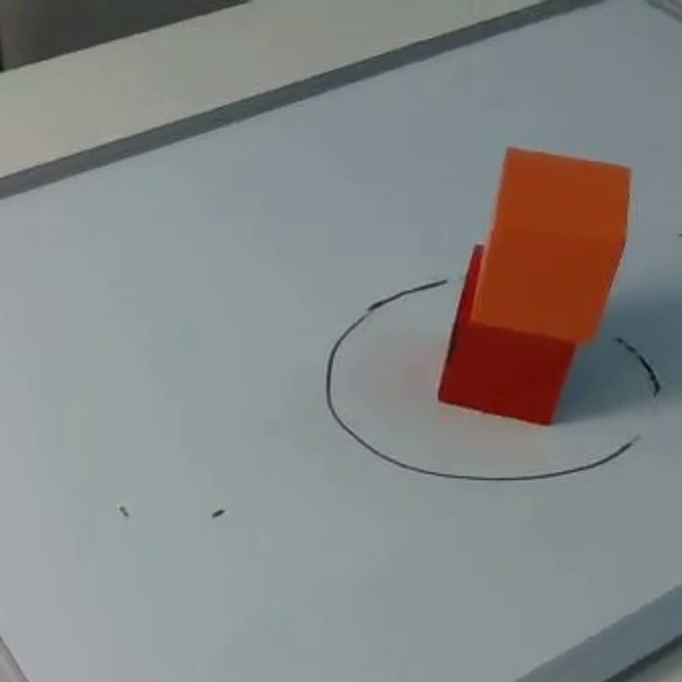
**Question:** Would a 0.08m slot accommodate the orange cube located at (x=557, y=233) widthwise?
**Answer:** Yes

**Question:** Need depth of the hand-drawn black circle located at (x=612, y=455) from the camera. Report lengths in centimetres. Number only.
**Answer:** 53.2

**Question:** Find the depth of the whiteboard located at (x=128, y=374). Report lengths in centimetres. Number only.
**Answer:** 55.6

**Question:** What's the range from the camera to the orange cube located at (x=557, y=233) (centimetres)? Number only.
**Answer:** 46.8

